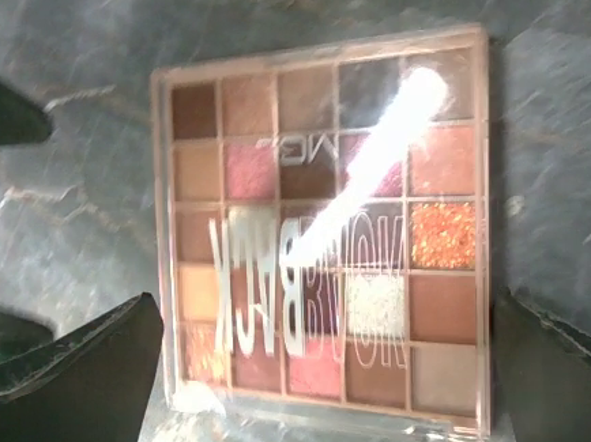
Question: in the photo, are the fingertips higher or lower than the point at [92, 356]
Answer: higher

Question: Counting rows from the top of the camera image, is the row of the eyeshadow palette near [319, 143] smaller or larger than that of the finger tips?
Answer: smaller

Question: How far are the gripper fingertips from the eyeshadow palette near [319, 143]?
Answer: 1.9 inches

